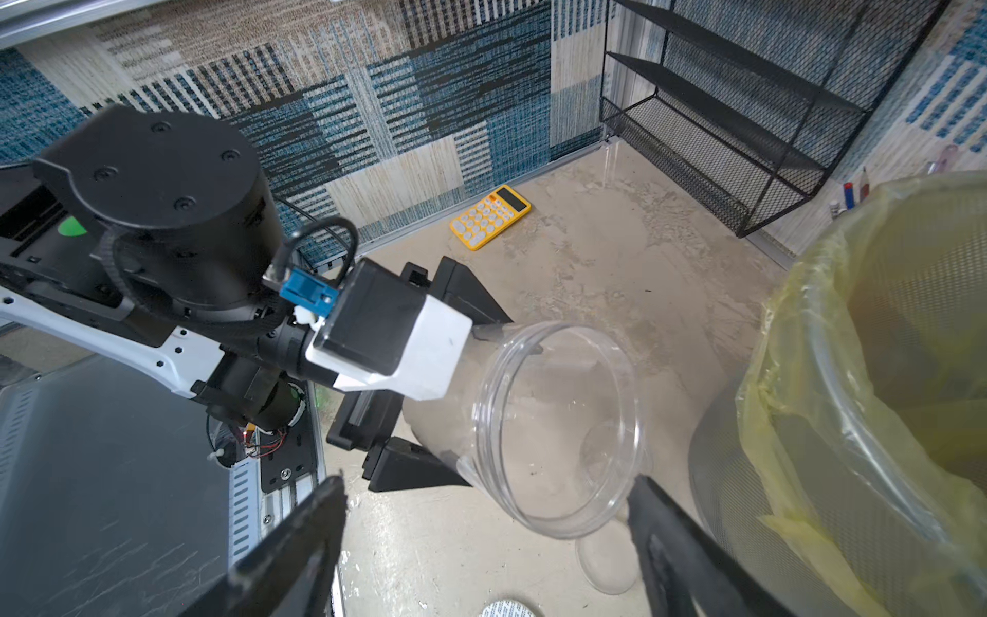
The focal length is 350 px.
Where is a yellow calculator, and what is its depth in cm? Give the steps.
Position in the image: (495, 213)
Edges: (459, 239), (518, 195)
Span in the image = √((518 - 459)² + (239 - 195)²) = 74 px
Real span ≈ 13.8 cm
Depth = focal length · real span / span in the image = 350 · 13.8 / 74 = 65.3 cm
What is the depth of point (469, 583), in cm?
37.4
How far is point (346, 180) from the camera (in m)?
0.64
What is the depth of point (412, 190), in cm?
71.0
